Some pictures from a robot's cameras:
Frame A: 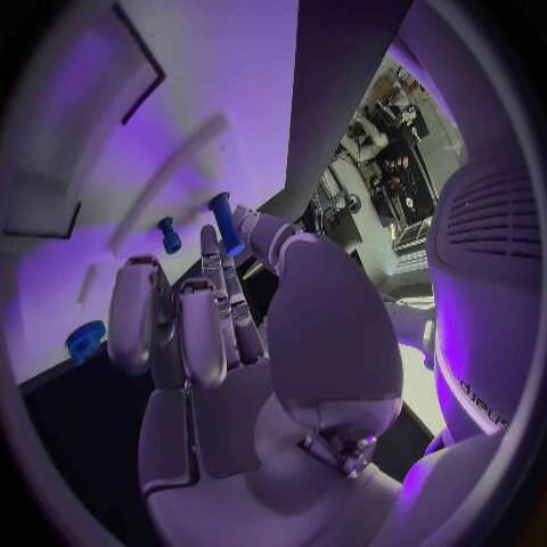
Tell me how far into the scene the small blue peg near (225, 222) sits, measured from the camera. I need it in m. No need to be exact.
0.12 metres
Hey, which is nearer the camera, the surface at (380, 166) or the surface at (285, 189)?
the surface at (285, 189)
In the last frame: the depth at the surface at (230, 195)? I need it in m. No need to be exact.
0.15 metres
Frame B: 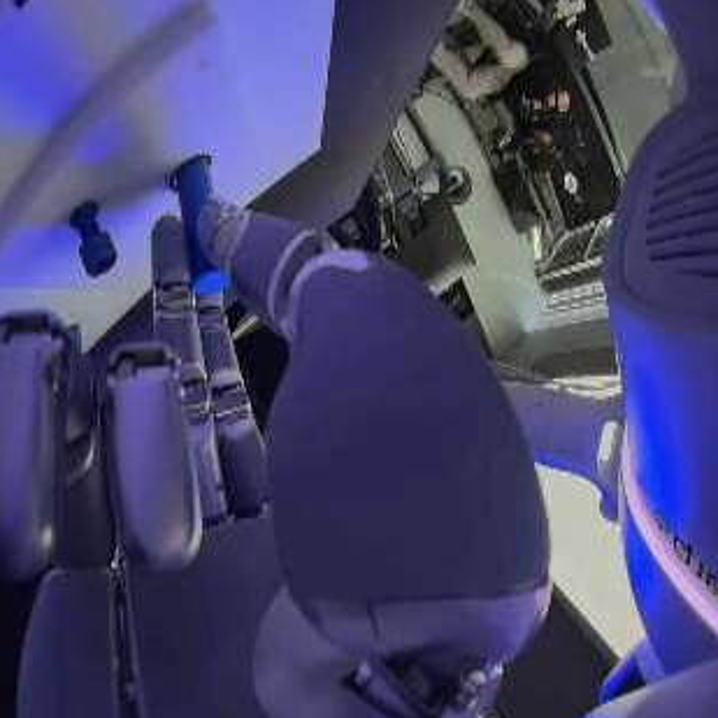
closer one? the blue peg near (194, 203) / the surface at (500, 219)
the blue peg near (194, 203)
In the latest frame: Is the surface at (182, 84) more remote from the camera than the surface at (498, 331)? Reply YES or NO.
NO
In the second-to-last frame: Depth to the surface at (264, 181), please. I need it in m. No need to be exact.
0.17 metres
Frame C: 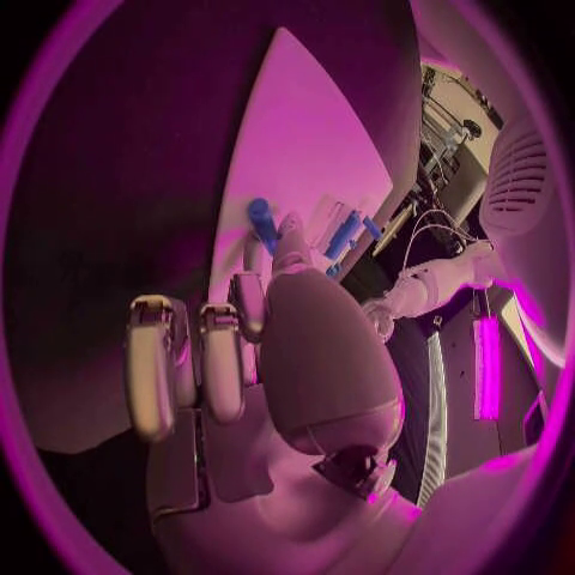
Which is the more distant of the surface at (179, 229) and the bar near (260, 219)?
the bar near (260, 219)
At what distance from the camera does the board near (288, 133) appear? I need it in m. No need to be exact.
0.08 metres
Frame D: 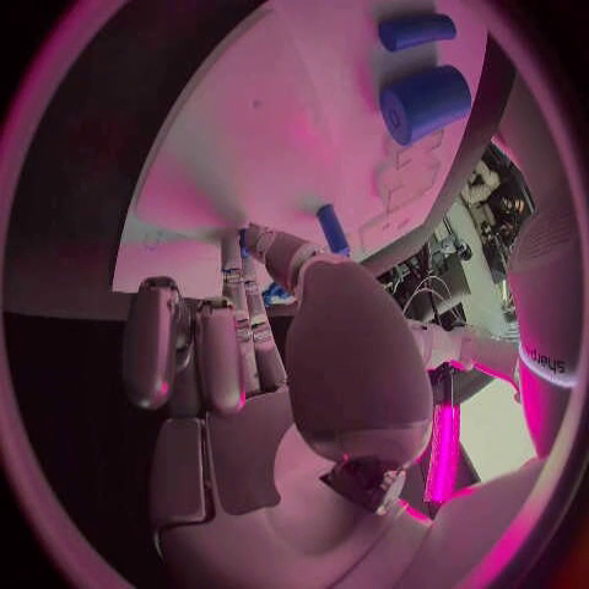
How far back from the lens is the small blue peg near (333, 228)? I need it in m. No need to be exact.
0.13 metres
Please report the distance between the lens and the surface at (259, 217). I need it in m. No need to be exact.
0.14 metres
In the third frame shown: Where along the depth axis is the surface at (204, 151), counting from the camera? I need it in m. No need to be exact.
0.06 metres
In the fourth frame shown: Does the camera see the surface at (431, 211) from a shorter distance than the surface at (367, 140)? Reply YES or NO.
NO
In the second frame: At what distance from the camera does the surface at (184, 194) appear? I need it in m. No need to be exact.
0.11 metres
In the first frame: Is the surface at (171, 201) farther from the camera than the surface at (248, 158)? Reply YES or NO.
NO
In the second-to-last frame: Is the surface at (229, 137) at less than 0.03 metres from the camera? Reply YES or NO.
NO
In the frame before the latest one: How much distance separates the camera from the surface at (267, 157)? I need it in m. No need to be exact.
0.09 metres
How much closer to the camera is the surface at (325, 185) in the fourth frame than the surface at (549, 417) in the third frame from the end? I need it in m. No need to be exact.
0.28 metres
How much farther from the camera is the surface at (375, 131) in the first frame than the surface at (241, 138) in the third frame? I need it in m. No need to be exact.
1.42 metres
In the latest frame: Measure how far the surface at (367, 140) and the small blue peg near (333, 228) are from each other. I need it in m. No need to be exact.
0.07 metres
